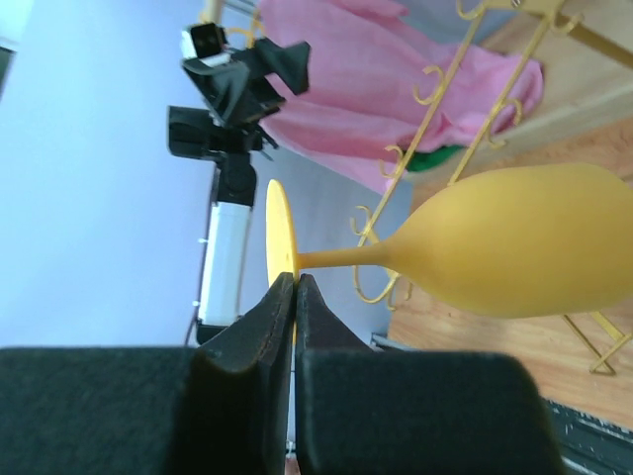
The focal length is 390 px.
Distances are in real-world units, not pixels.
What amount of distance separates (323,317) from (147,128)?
89.5 cm

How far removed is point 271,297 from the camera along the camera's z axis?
0.118 meters

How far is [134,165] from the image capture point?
854 mm

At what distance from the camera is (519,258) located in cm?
14.9

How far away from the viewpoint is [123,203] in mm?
841

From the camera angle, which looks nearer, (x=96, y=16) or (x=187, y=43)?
(x=187, y=43)

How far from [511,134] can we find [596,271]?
1.867ft

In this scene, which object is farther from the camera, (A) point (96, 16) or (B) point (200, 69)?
(A) point (96, 16)

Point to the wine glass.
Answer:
(535, 251)

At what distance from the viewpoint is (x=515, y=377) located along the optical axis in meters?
0.032

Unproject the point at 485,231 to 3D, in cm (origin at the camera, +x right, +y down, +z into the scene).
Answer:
(7.0, -0.2, 15.7)

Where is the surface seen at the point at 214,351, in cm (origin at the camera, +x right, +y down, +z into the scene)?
(-2.0, 2.3, 7.6)

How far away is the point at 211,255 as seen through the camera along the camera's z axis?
550mm

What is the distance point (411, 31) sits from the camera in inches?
32.65

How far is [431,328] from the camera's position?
0.798m

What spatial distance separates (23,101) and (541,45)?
1012mm

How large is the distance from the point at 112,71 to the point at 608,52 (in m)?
0.905

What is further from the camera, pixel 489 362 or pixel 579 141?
pixel 579 141

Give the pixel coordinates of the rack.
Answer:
[427, 121]
